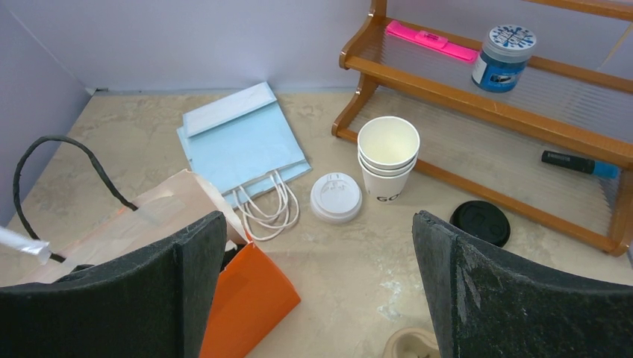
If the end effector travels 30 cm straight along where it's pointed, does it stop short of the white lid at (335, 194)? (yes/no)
no
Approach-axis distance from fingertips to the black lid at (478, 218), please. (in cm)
about 19.4 cm
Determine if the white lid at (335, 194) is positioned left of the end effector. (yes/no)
no
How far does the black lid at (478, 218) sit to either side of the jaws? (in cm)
right 24.6 cm
